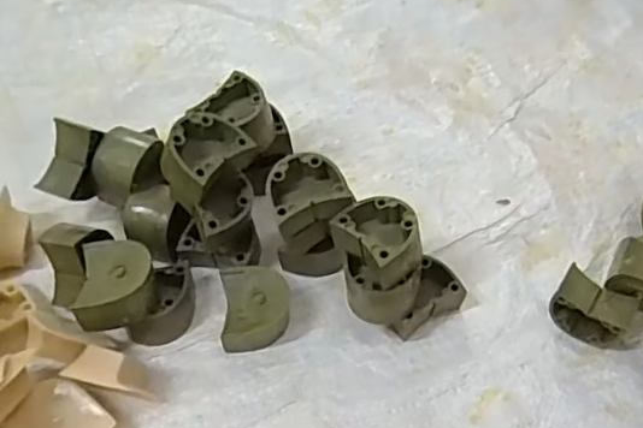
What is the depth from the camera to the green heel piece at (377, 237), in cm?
38.5
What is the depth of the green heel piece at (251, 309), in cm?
41.3
